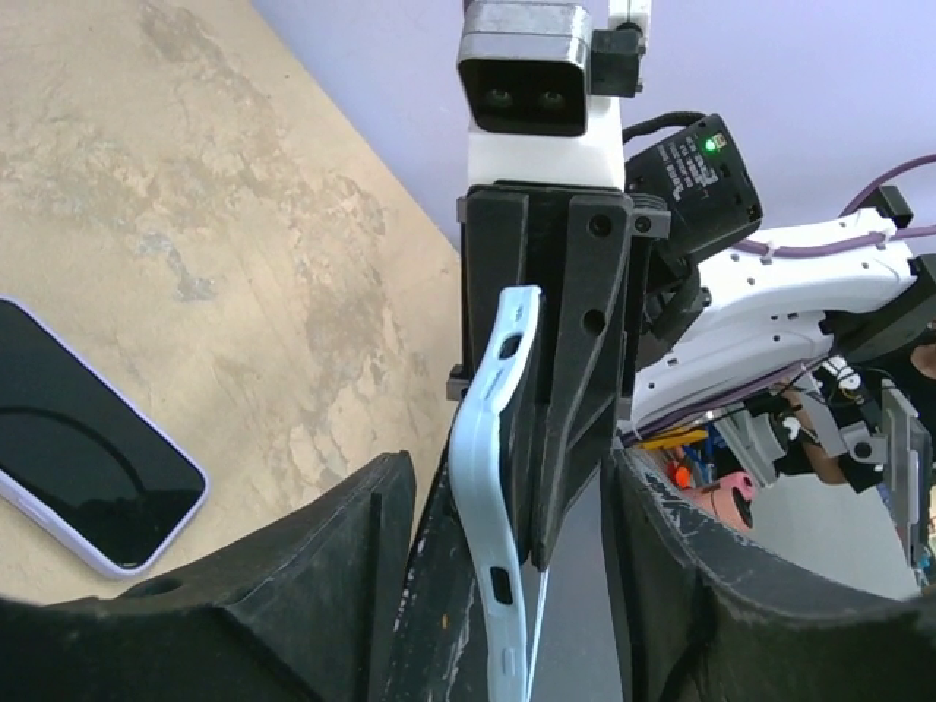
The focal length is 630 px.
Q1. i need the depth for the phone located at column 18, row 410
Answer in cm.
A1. 30.2 centimeters

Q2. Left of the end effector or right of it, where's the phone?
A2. left

